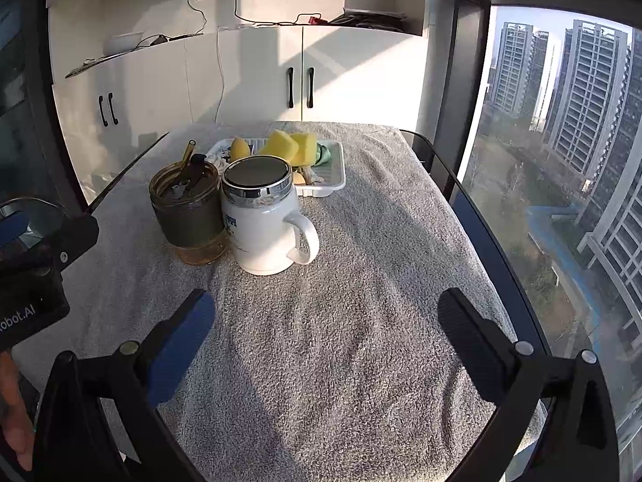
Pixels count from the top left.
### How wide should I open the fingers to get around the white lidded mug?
about 85 mm

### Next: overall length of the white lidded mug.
about 140 mm

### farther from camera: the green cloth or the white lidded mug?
the green cloth

